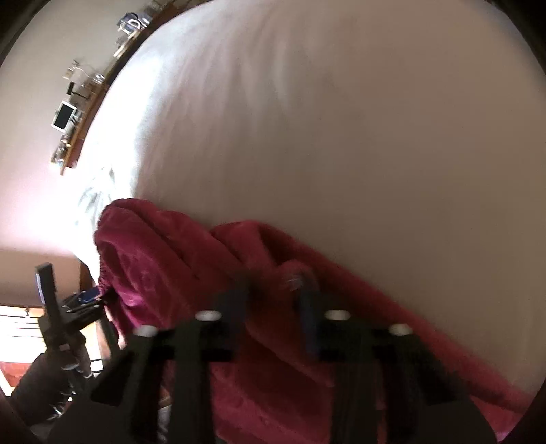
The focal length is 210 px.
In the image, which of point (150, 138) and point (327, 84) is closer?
point (327, 84)

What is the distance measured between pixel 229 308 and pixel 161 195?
19.3 cm

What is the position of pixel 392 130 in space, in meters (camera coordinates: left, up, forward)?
(-0.080, 0.061, 0.111)

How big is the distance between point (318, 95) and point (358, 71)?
0.132 feet

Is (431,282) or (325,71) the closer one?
(431,282)

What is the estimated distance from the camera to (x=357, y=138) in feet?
0.398

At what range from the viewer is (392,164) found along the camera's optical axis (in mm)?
111

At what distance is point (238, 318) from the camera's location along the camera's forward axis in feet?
0.265

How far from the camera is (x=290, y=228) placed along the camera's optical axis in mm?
140

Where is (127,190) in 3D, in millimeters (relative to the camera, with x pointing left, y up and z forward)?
(231, 55, 280)

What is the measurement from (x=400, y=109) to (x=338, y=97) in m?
0.047

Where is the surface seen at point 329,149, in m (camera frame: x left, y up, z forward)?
(-0.039, 0.050, 0.130)

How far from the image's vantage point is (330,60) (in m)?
0.131

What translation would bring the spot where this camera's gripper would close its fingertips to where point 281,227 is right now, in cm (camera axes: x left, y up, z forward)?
(-0.7, 3.4, 1.4)

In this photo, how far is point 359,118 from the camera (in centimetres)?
12.1

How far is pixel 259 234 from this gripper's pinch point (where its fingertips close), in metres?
0.033

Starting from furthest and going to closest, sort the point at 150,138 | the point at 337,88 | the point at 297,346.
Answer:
1. the point at 150,138
2. the point at 337,88
3. the point at 297,346

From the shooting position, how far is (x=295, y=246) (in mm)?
133

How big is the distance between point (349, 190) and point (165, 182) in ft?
0.670

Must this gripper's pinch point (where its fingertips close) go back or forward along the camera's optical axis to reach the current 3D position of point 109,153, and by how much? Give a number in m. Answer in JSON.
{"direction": "forward", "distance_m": 0.235}

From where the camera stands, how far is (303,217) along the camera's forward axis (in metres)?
0.136

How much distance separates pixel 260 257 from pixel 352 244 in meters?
0.057

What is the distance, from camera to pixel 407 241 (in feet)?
0.345

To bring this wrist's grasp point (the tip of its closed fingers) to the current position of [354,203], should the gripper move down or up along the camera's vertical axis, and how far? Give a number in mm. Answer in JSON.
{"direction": "up", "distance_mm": 49}

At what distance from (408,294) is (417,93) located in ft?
0.451

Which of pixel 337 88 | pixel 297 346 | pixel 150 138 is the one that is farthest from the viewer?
pixel 150 138

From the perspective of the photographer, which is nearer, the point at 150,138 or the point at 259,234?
the point at 259,234
